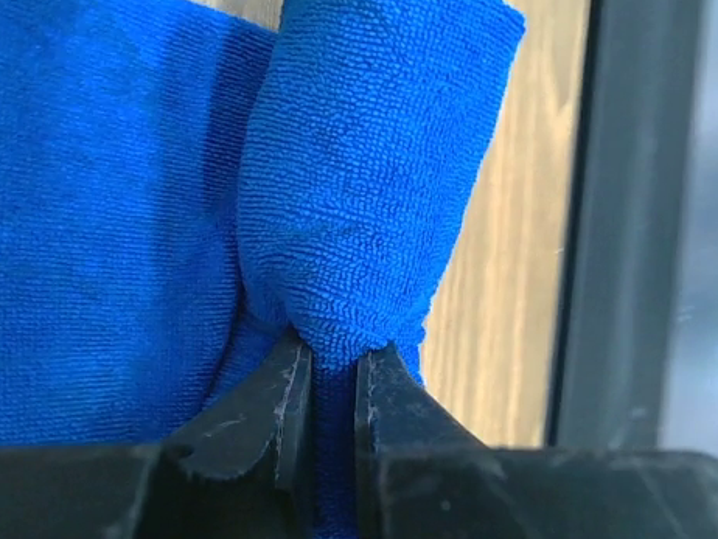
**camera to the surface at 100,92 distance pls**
approx. 0.127 meters

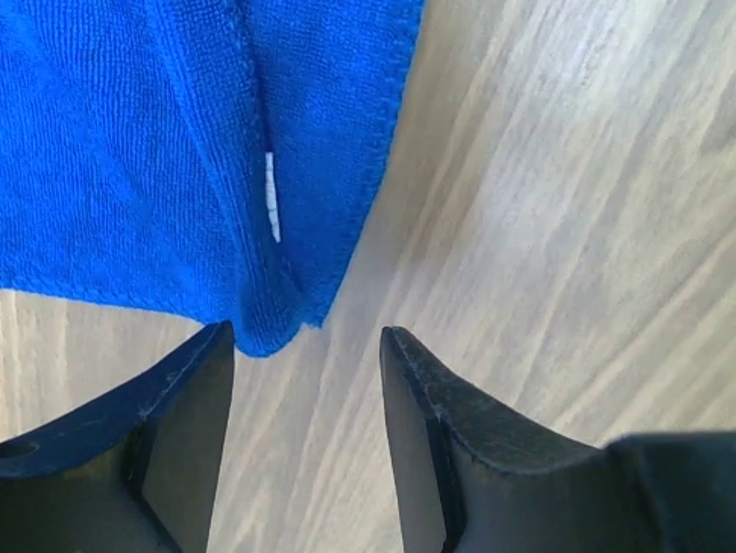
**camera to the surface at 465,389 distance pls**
approx. 0.100 meters

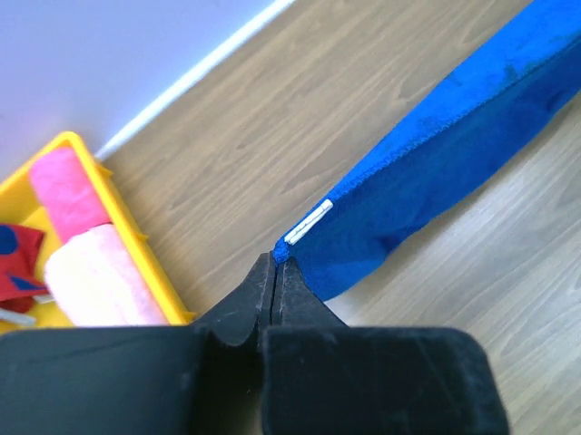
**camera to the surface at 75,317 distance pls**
approx. 0.380 meters

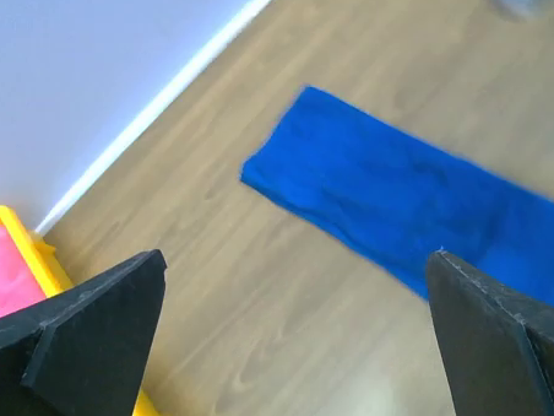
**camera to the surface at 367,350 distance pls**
approx. 0.394 meters

